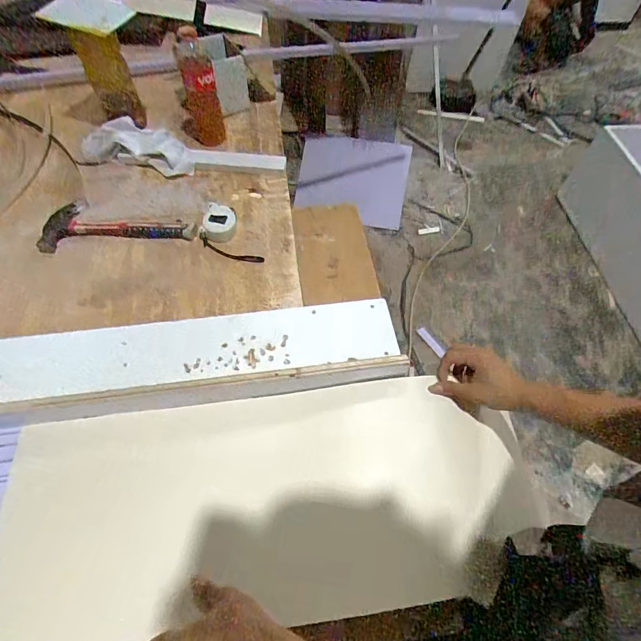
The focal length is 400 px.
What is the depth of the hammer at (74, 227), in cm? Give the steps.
Opposite edges: (36, 243), (197, 228)
Physical span across the line of sight: about 31.2 cm
Span in pixels = sqrt((197 - 36)^2 + (243 - 228)^2) = 162 px
Distance = focal length * physical span / span in pixels = 400 * 31.2 / 162 = 77.0 cm
